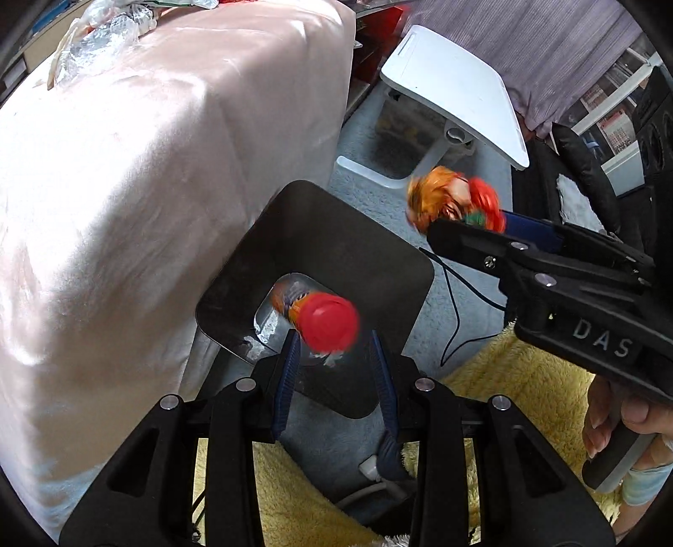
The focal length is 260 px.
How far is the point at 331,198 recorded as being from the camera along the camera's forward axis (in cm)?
27.8

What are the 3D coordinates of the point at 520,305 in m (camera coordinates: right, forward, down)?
(0.055, 0.063, 0.010)

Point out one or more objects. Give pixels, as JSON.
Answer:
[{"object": "dark trash bin", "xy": [320, 236]}, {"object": "red lid", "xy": [324, 322]}, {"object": "fluffy yellow blanket", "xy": [517, 387]}]

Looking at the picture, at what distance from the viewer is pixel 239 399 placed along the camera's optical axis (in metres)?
0.069

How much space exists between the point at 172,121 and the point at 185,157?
0.074 feet

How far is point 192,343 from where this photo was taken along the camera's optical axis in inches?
8.52

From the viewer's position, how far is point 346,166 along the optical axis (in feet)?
1.901

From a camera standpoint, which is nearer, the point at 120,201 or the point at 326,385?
the point at 120,201

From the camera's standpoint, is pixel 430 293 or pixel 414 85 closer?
pixel 414 85

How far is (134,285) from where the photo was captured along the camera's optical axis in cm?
11.0

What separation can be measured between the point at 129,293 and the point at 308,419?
0.405 m

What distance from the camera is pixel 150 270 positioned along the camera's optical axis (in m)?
0.121

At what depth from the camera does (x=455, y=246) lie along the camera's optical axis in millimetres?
101

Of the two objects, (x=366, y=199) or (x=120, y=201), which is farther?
(x=366, y=199)

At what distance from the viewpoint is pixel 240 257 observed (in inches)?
9.72

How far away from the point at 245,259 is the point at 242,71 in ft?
0.580

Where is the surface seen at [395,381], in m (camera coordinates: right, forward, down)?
(0.020, 0.081, 0.038)

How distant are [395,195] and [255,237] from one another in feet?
1.416
